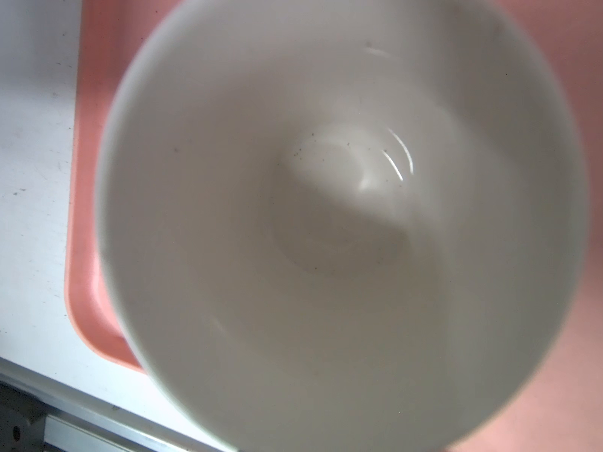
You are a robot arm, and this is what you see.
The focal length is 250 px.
Is the spot at (x=85, y=138) farther from the camera than the spot at (x=48, y=368), or is it the other way around?
=> The spot at (x=48, y=368)
Is the spot at (x=115, y=75) less than 30 cm from the camera? Write 1 for yes and 0 for no.
=> 1
I need to know which is nearer the camera, the spot at (x=122, y=363) or the spot at (x=92, y=30).
=> The spot at (x=92, y=30)
